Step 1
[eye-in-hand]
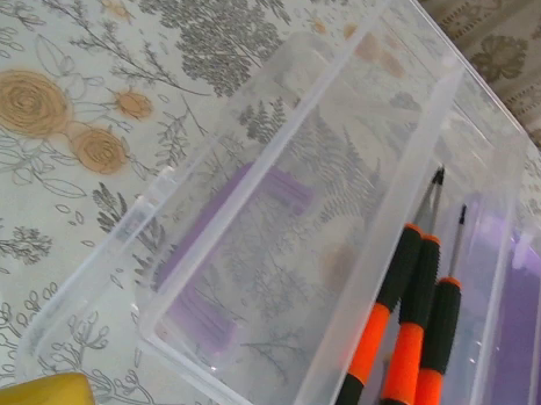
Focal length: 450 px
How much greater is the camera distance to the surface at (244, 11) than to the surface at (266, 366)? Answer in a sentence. The surface at (244, 11) sits deeper in the scene than the surface at (266, 366), by 10.0 cm.
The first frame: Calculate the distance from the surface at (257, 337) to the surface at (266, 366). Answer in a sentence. The real-world distance between the surface at (257, 337) and the surface at (266, 366) is approximately 1.8 cm.
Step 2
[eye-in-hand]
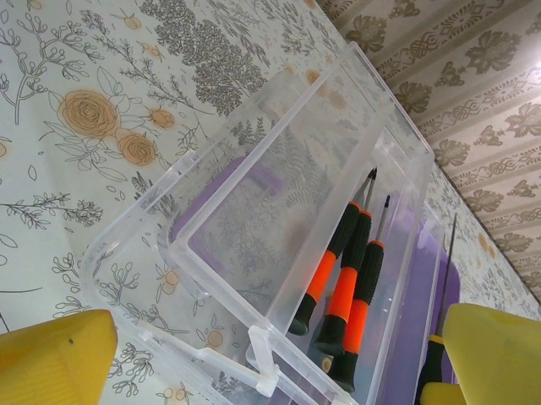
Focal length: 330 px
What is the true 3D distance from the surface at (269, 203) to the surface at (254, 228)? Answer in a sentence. The actual distance between the surface at (269, 203) and the surface at (254, 228) is close to 3.4 cm.
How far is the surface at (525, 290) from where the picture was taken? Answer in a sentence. Along the camera's viewing axis, the surface at (525, 290) is 75.7 cm out.
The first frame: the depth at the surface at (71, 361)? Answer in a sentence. By my estimate, the surface at (71, 361) is 21.4 cm from the camera.
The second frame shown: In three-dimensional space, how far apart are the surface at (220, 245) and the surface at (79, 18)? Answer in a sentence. As the crow flies, the surface at (220, 245) to the surface at (79, 18) is 21.5 cm.
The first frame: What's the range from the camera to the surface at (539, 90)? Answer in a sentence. By my estimate, the surface at (539, 90) is 57.2 cm from the camera.
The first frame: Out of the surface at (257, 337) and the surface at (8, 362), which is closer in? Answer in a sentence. Comparing the surface at (257, 337) with the surface at (8, 362), the nearer to the camera is the surface at (8, 362).
